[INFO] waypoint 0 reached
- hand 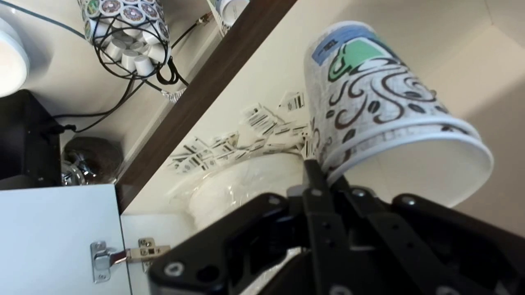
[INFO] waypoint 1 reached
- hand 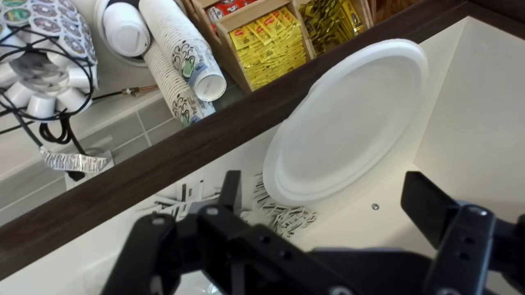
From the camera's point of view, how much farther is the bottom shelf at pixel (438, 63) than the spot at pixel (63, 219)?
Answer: Roughly 9.1 centimeters.
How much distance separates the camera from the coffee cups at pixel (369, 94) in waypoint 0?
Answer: Roughly 15.0 centimeters.
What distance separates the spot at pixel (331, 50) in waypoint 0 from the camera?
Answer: Roughly 19.0 centimeters.
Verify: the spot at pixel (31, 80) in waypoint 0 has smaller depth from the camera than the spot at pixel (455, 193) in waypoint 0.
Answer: No.
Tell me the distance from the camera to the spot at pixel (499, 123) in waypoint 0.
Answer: Roughly 41.4 centimeters.
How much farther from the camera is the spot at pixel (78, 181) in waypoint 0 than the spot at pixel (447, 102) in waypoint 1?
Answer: 71.4 centimeters.
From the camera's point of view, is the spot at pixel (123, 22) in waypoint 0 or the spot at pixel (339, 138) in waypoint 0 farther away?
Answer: The spot at pixel (123, 22) in waypoint 0.
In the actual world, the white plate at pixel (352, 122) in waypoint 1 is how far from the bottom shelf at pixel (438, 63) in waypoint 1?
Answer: Roughly 13.2 centimeters.
